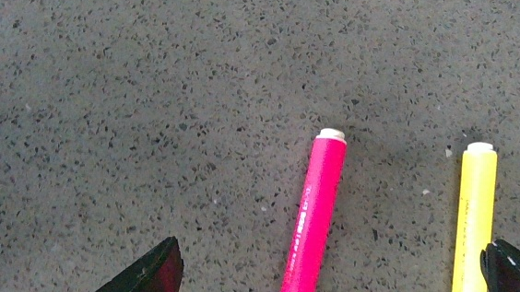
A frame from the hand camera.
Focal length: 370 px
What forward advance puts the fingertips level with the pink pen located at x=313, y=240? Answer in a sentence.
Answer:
The axial distance from the jaws to the pink pen located at x=313, y=240 is 1.9 inches.
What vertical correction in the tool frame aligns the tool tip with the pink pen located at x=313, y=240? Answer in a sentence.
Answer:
The gripper's vertical error to the pink pen located at x=313, y=240, expressed in its own frame, is 1.6 inches down.
